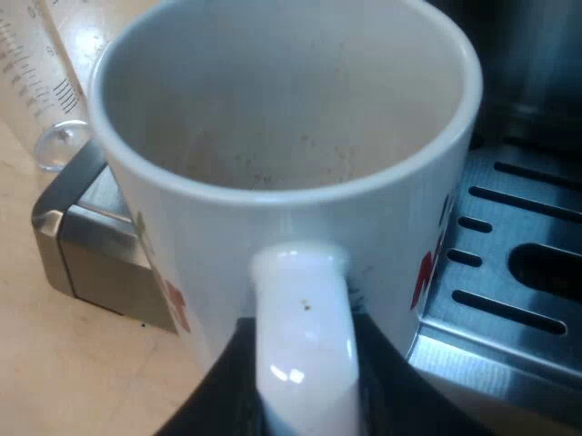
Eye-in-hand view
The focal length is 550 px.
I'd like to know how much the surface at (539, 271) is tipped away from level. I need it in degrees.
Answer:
8
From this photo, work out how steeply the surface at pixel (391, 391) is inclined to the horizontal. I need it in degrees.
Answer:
37
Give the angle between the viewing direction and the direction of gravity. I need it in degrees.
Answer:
37
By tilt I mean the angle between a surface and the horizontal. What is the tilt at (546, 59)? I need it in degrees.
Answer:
88
